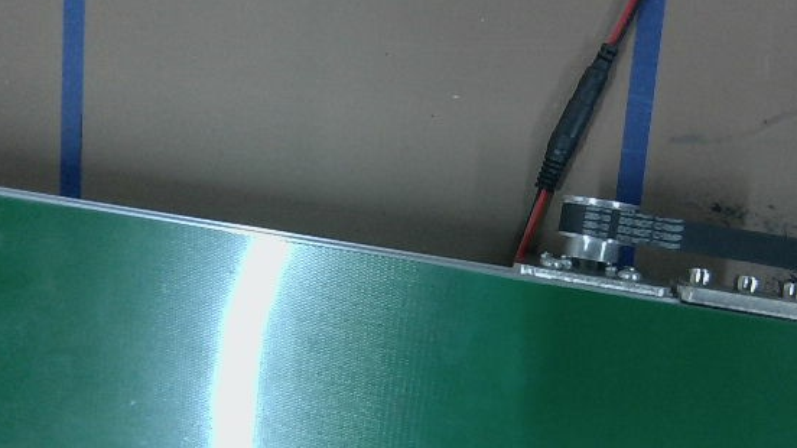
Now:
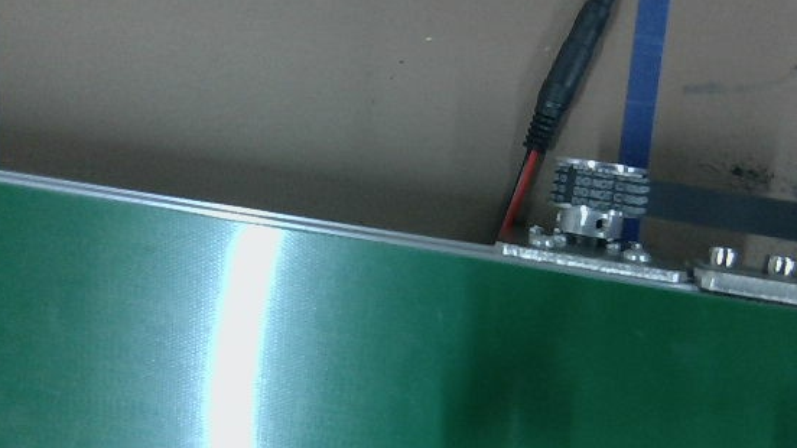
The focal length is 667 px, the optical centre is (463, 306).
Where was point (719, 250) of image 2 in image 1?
[697, 271]
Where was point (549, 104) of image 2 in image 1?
[557, 152]
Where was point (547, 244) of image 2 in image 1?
[556, 266]
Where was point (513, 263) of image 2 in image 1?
[527, 280]
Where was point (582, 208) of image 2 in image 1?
[585, 237]
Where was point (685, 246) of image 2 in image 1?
[672, 269]
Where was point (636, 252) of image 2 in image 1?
[629, 272]
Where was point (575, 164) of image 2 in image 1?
[579, 200]
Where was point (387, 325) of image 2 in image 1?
[424, 332]
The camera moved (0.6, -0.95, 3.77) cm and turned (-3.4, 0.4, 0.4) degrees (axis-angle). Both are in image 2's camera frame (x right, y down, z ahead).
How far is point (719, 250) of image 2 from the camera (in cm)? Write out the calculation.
Match in image 1: (697, 271)
Lens distortion: small
With the camera's turn undone = (697, 271) rotated by (3.4, -0.4, -0.4) degrees = (693, 230)
Shift in x = 693 − 719 = -26 px
Pixels from centre = 693 − 463 = 230 px
Depth = (focal length × move right − pixels from centre × move ahead) ÷ shift = (667 × 0.6 − 230 × 3.77) ÷ (-26) = (400.2 − 867.1) ÷ (-26) = -466.9 ÷ (-26) = 18.0 cm
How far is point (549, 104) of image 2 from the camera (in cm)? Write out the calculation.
Match in image 1: (557, 152)
Lens distortion: small
With the camera's turn undone = (557, 152) rotated by (3.4, -0.4, -0.4) degrees = (552, 109)
Shift in y = 109 − 104 = 5 px, too small to triangulate
Depth by eye ≈ 21.9 cm
